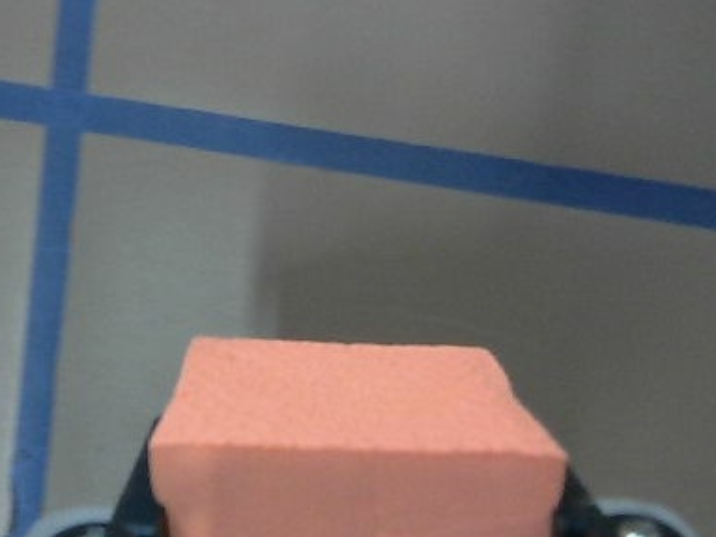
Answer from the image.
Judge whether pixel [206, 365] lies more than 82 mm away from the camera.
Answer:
yes
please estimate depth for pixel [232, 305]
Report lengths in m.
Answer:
0.228 m
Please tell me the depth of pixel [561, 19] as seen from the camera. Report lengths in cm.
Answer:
22.0 cm
